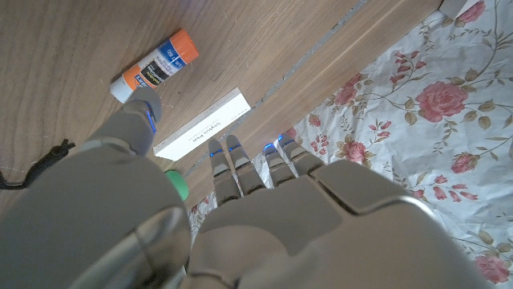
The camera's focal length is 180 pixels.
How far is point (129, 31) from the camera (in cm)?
16.8
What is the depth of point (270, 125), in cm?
50.9
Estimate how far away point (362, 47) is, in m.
0.405
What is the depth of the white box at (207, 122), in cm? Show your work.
True size ≈ 18.2 cm
Opposite edges: (161, 156), (243, 98)
Size in the image = sqrt((243 - 161)^2 + (156 - 98)^2) = 100 px
Distance from the camera = focal length * true size / size in the image = 180 * 18.2 / 100 = 32.8 cm
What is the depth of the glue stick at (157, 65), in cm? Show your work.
True size ≈ 10.0 cm
Opposite edges: (115, 97), (191, 41)
Size in the image = sqrt((191 - 115)^2 + (97 - 41)^2) = 94 px
Distance from the camera = focal length * true size / size in the image = 180 * 10.0 / 94 = 19.1 cm
